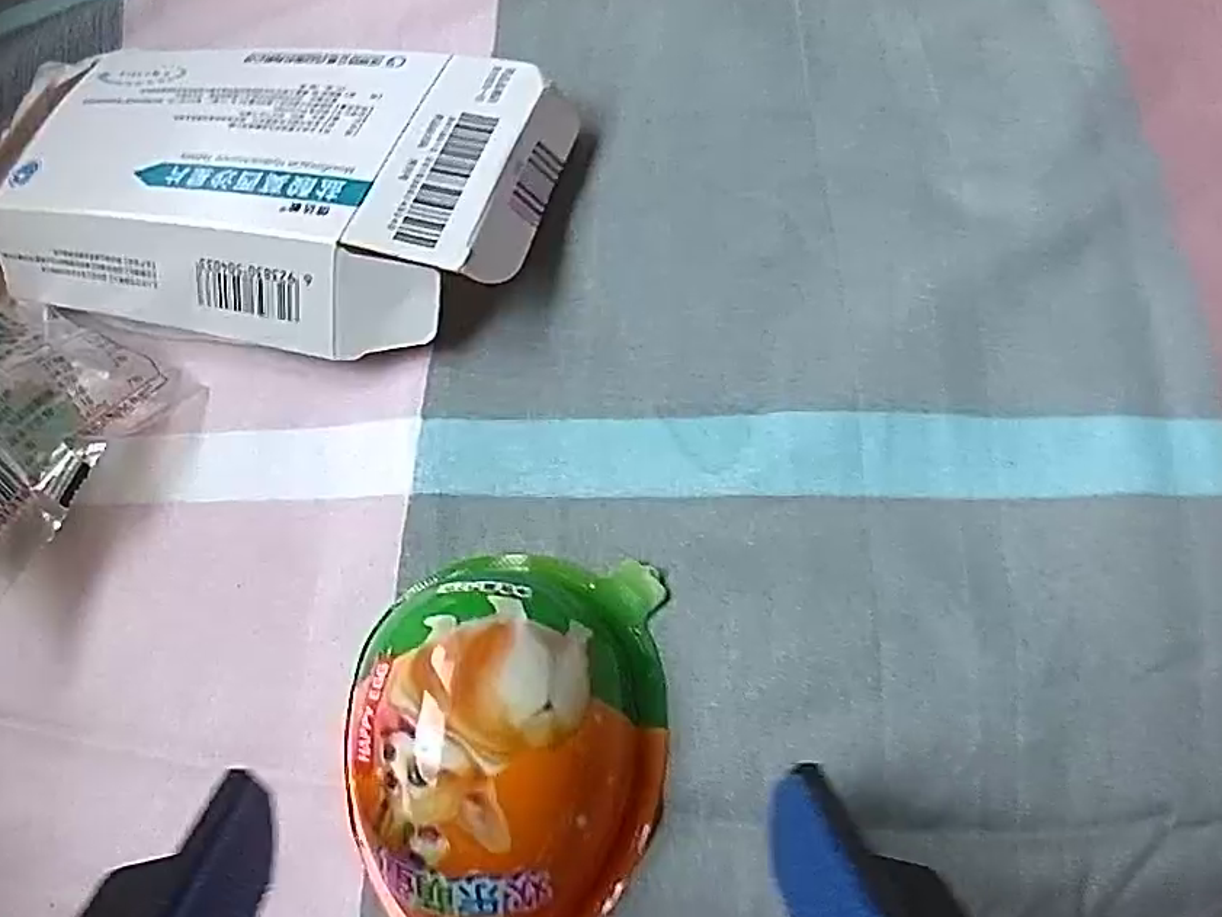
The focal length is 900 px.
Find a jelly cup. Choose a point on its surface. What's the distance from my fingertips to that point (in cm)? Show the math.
Where the fingertips would meet: pixel (530, 804), depth ≈ 12.9 cm
Jelly cup: pixel (503, 772), depth ≈ 12.1 cm
Forward = object depth - fingertip depth = 12.1 - 12.9 = -0.8 cm
Right of the fingertips ≈ -0.4 cm
Down from the fingertips ≈ -0.7 cm
Straight-line distance = √(forward² + right² + down²) = √((-0.8)² + (-0.4)² + (-0.7)²) = 1.1 cm
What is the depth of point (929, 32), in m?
0.17
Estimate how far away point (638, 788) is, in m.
0.13
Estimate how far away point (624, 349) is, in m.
0.16
